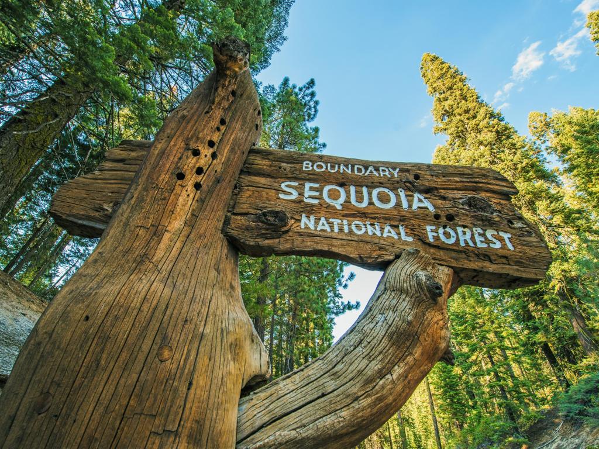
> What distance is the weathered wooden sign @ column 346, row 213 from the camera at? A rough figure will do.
1.6m.
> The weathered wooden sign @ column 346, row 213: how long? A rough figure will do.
2.2m.
